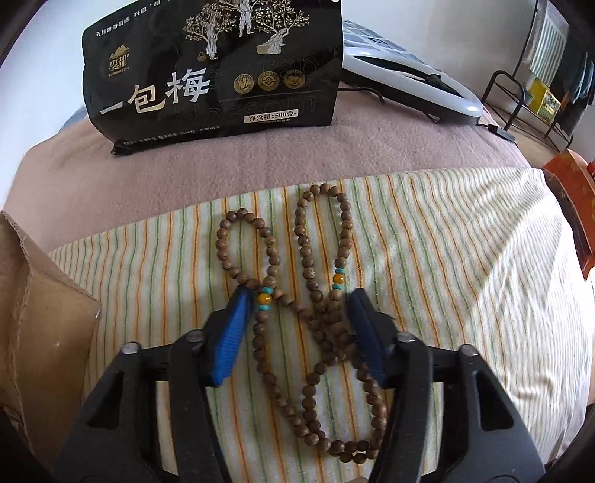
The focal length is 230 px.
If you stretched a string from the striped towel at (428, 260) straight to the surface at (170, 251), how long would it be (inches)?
6.2 inches

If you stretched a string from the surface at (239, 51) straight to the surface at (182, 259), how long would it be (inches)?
6.1 inches

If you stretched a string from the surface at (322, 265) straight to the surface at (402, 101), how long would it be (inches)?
8.5 inches

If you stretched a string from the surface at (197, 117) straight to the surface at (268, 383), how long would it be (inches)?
7.7 inches

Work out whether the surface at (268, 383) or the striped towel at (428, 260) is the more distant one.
The striped towel at (428, 260)

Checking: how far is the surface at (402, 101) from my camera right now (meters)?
0.208 meters

